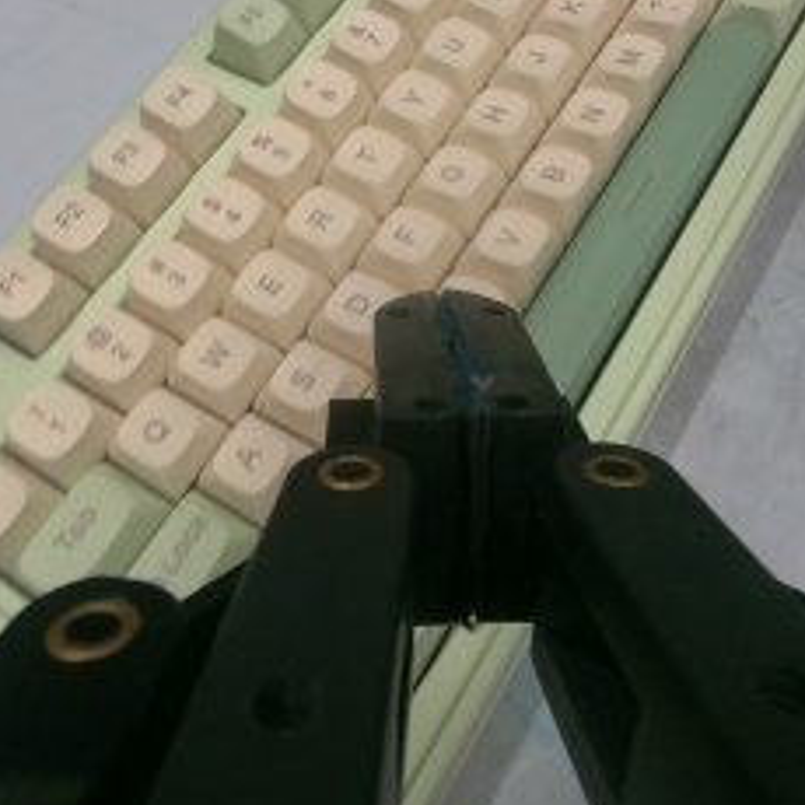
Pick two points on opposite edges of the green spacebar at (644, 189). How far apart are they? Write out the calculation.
Real size ≈ 1.6 cm
Opposite edges: (617, 173), (683, 212)
Apparent size = √((683 − 617)² + (212 − 173)²) = 77 px
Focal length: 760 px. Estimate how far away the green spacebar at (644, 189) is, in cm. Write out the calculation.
Distance = focal length × real size ÷ apparent size = 760 × 1.6 ÷ 77 = 15.8 cm
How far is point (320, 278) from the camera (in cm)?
16.1
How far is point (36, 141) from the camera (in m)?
0.228
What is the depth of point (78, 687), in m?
0.056
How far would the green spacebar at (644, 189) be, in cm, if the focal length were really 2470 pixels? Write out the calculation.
Distance = focal length × real size ÷ apparent size = 2470 × 1.6 ÷ 77 = 51.3 cm
